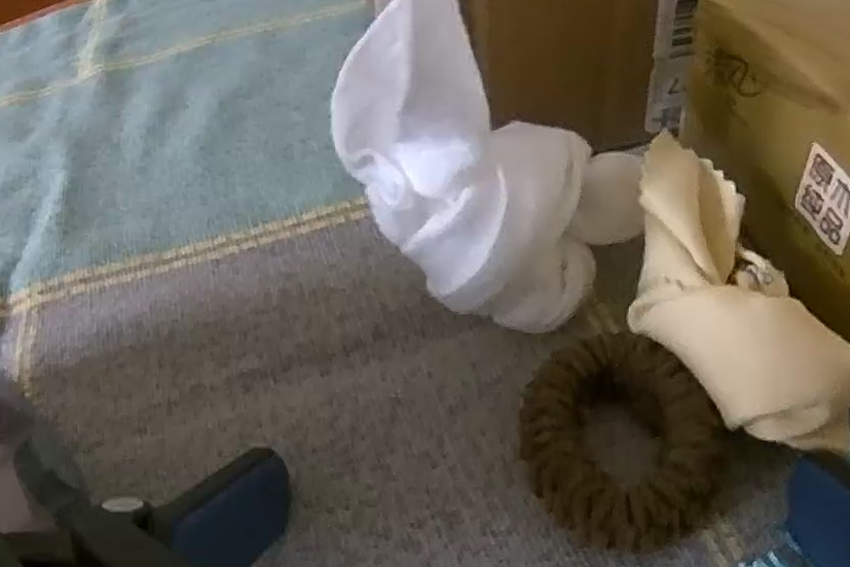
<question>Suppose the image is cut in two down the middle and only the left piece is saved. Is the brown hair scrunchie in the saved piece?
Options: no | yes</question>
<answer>no</answer>
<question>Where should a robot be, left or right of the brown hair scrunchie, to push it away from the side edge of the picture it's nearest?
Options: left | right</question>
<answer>right</answer>
